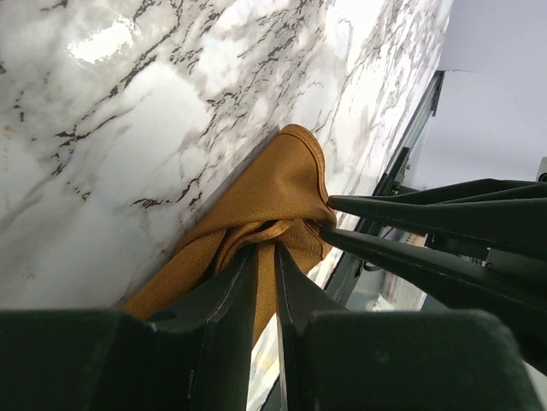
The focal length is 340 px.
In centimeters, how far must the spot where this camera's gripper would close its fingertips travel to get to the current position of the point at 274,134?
5.3

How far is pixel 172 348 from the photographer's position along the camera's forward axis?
0.046 meters

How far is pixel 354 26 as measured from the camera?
0.639 ft

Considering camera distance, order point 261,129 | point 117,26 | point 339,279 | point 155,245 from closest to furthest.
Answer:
point 117,26 < point 155,245 < point 261,129 < point 339,279

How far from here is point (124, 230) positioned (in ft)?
0.310

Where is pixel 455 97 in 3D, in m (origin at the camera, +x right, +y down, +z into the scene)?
(0.339, -0.211, 0.623)

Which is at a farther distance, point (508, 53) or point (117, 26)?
point (508, 53)

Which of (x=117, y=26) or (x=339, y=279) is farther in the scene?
(x=339, y=279)

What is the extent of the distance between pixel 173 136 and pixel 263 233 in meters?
0.049

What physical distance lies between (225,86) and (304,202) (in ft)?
0.183

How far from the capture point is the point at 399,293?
85.2 centimetres

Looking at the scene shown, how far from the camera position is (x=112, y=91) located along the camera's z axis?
0.257ft

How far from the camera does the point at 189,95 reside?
0.328ft

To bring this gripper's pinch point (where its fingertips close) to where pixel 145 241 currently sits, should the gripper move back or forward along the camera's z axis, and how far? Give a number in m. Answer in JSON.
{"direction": "back", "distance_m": 0.046}

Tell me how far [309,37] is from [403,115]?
318 mm

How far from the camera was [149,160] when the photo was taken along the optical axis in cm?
9.4

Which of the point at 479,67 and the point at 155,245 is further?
the point at 479,67

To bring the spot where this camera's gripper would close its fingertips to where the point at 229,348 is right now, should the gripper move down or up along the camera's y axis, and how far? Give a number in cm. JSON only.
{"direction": "down", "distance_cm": 1.9}

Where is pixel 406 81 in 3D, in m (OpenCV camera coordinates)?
(0.149, -0.146, 0.379)

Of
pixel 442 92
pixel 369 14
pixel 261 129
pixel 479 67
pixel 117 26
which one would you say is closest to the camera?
pixel 117 26

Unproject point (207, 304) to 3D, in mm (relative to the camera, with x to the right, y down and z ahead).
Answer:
(-16, 23, 80)

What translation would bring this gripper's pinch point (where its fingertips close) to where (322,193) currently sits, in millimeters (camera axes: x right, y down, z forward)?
(28, -26, 7)

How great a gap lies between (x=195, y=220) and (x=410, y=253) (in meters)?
0.079

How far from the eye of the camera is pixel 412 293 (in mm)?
809

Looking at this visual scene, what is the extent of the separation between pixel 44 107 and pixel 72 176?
0.053 feet

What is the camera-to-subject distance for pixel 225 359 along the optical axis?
84mm

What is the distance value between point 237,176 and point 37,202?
0.248ft
